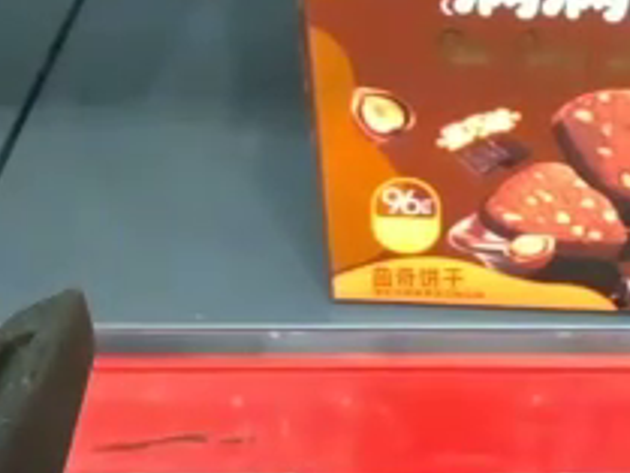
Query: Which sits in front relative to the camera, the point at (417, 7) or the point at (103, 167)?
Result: That's the point at (417, 7).
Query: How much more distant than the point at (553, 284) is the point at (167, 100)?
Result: It's 0.117 metres deeper.
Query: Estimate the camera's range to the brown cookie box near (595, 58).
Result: Depth: 0.221 metres.
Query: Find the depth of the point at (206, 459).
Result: Depth: 0.293 metres.
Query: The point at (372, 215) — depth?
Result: Roughly 0.261 metres from the viewpoint.
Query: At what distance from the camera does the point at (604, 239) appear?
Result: Close to 0.255 metres.
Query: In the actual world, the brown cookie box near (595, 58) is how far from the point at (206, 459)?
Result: It's about 0.159 metres.
